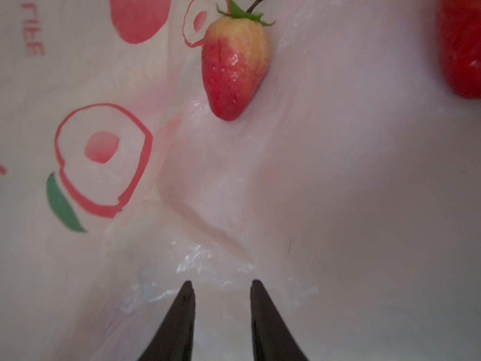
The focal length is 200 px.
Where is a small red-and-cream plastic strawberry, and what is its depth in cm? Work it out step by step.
Position in the image: (234, 65)
Endpoints: (202, 49), (265, 75)
Apparent size = sqrt((265 - 202)^2 + (75 - 49)^2) = 68 px
True size: about 5.0 cm
Distance = focal length * true size / apparent size = 200 * 5.0 / 68 = 14.7 cm
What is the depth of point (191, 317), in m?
0.083
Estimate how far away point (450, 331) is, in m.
0.100
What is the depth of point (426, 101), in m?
0.114
